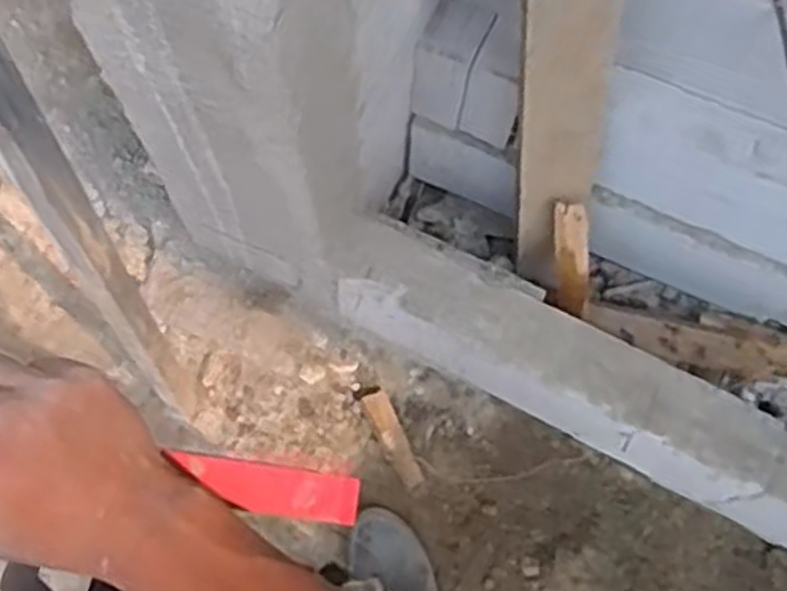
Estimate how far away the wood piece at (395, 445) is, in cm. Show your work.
Edges: (367, 391), (420, 488)
Real span ≈ 17.0 cm
Apparent span = sqrt((420 - 367)^2 + (488 - 391)^2) = 111 px
Focal length ≈ 900 px
Depth = focal length * real span / apparent span = 900 * 17.0 / 111 = 137.8 cm
